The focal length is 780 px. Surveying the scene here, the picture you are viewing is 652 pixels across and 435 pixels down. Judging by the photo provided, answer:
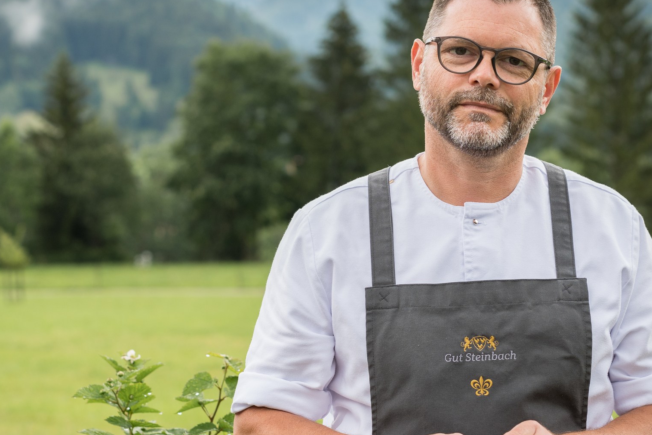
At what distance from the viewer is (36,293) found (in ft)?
98.5

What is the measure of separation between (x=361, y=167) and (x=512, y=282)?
45.8 meters

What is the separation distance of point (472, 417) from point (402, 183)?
58 cm

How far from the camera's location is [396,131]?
140 ft

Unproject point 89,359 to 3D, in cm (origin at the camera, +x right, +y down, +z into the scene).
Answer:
(-428, 257, 1411)

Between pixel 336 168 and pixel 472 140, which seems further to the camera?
pixel 336 168

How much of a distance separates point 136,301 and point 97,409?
14990 millimetres

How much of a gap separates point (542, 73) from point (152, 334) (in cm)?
1569

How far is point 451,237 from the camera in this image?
1879 millimetres

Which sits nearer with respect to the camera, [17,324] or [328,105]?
[17,324]

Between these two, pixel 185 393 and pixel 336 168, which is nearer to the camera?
pixel 185 393

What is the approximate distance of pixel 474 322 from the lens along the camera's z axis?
1790mm

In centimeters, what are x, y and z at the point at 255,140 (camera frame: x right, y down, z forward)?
(-487, -532, 5396)

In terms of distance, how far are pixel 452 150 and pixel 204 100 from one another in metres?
53.9

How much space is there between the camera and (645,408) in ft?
5.88

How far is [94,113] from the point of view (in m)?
62.1

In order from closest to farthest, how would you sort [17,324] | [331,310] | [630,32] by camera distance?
[331,310], [17,324], [630,32]

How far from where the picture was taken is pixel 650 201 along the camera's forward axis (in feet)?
139

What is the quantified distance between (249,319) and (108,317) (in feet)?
12.9

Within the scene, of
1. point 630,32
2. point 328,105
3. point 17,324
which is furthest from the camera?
point 328,105

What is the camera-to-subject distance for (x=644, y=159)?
43.8 m

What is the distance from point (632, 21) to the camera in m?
41.6

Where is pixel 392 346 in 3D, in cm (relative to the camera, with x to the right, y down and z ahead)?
(15, 29, 178)
